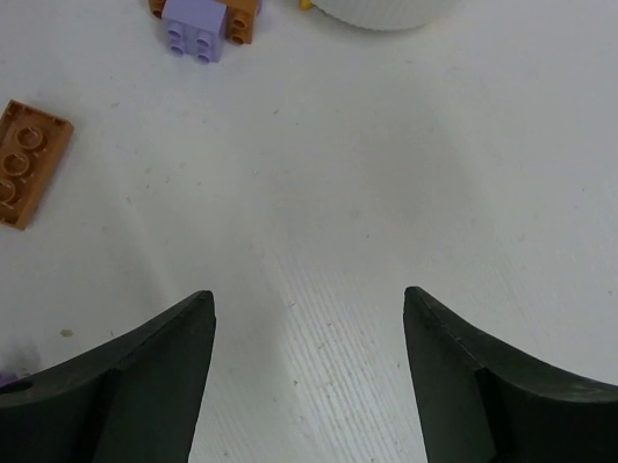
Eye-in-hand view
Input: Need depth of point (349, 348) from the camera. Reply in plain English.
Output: About 27.3 cm.
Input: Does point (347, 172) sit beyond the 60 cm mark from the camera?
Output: no
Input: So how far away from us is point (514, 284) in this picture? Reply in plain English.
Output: 30.1 cm.
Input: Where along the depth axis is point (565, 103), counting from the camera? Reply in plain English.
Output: It's 33.6 cm away.
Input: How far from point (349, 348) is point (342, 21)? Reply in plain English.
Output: It comes to 21.6 cm.
